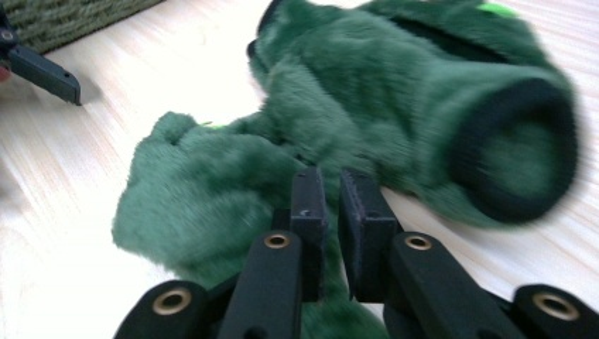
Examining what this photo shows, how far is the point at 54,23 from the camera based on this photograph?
24.7 centimetres

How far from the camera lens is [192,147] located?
4.43 inches

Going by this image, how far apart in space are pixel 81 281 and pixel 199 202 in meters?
0.089

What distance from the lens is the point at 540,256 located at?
0.130 m

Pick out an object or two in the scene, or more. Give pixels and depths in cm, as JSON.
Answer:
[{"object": "green fleece garment", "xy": [368, 119], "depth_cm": 14.1}]

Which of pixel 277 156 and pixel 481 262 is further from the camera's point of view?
pixel 481 262

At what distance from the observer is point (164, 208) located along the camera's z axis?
0.344 ft

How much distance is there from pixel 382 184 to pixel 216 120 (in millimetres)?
110

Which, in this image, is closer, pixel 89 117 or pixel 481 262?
pixel 481 262

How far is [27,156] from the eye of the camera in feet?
0.638

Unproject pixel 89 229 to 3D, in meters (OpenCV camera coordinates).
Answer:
(-0.109, 0.031, 0.159)

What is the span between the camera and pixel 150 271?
0.469ft

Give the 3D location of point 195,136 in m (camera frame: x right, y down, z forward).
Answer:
(-0.040, -0.013, 0.117)

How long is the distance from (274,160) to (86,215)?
127 millimetres

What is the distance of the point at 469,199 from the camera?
107 millimetres

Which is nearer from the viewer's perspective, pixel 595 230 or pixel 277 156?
pixel 277 156

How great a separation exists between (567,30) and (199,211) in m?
0.268

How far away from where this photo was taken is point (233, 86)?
21.2 cm
